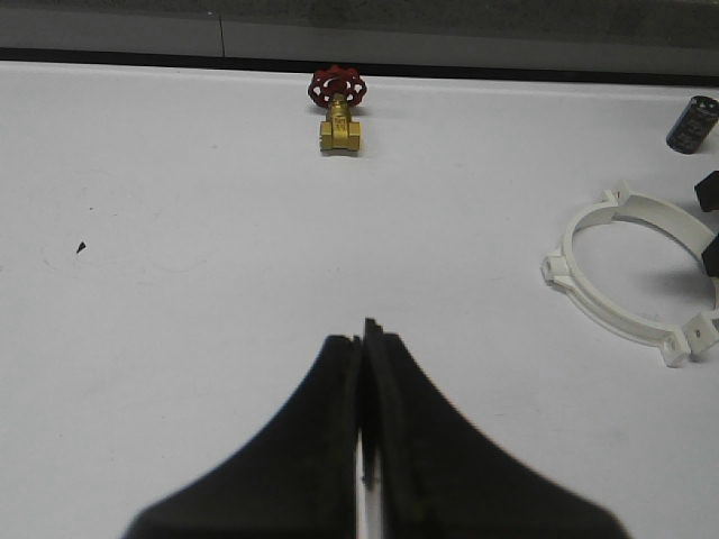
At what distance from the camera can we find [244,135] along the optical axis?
48.7cm

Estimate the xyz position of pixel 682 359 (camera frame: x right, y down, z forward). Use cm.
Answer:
(21.1, 7.6, 36.4)

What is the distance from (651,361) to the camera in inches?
14.66

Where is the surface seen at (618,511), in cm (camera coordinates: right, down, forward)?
(14.3, 14.8, 30.7)

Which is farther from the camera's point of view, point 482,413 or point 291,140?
point 291,140

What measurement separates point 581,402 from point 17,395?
336mm

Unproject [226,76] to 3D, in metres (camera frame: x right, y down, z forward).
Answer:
(-0.131, -0.164, 0.541)

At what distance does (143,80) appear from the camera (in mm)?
524

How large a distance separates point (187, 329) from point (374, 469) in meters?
0.287

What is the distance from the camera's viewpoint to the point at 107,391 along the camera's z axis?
1.064ft

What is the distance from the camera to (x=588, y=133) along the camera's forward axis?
1.759 feet

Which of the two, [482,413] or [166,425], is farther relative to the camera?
[482,413]

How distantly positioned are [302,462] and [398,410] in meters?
0.020

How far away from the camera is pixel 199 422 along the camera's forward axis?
12.48 inches

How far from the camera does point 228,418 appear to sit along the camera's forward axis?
1.052 ft

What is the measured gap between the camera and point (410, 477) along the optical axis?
6.6 centimetres

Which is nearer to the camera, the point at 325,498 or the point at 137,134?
the point at 325,498

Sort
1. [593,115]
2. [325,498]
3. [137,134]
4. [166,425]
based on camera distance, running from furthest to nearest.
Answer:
[593,115]
[137,134]
[166,425]
[325,498]

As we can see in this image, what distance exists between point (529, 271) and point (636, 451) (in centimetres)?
13.9

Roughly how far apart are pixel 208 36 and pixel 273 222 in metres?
0.224

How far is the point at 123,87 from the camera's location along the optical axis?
51.3 cm

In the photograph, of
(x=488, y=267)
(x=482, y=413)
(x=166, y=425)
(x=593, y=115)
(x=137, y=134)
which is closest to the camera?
(x=166, y=425)

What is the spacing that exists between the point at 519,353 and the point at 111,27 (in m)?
0.457
